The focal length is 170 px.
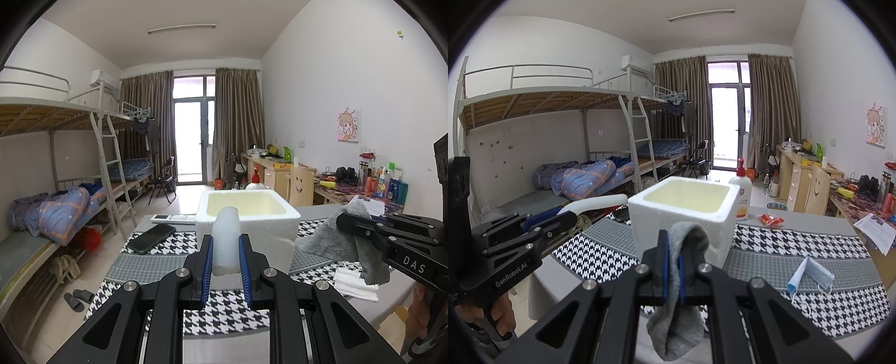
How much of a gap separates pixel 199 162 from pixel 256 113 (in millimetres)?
1742

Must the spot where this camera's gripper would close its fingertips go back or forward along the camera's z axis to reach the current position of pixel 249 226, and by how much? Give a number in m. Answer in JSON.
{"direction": "forward", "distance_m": 0.135}

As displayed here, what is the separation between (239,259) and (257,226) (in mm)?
165

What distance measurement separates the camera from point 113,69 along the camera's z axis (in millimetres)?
2486

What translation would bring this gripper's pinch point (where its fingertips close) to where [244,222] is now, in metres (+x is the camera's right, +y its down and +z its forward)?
(0.029, 0.008, 0.133)

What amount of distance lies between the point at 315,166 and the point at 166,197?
8.393 feet

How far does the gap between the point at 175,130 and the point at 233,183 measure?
176.4 cm

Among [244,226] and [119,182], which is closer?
[244,226]

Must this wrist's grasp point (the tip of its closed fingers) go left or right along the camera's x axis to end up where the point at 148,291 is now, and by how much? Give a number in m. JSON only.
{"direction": "left", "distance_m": 0.037}

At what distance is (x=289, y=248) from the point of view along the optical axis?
287 millimetres

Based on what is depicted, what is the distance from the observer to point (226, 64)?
3166 mm

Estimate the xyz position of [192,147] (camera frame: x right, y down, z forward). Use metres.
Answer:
(-0.763, -1.097, 3.809)

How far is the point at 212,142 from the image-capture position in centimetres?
377.1

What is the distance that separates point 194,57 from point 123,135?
2485 mm

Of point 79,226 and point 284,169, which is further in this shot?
point 284,169

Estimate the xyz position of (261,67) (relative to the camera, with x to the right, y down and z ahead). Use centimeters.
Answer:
(84.6, -305.7, 324.3)

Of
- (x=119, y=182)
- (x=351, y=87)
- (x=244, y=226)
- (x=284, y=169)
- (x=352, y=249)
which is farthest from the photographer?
(x=119, y=182)

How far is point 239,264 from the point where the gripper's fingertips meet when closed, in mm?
30

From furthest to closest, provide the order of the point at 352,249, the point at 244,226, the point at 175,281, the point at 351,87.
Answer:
the point at 351,87 → the point at 244,226 → the point at 352,249 → the point at 175,281

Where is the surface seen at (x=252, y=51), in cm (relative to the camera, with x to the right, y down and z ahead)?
(58.2, -317.7, 279.3)

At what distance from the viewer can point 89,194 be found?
53.78 inches

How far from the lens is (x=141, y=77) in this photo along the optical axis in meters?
2.982

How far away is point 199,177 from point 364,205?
3.994 metres

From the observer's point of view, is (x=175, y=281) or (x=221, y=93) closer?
(x=175, y=281)

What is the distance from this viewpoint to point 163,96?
3.194m

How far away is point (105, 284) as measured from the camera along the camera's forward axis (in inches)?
11.19

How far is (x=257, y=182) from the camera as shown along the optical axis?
1.805ft
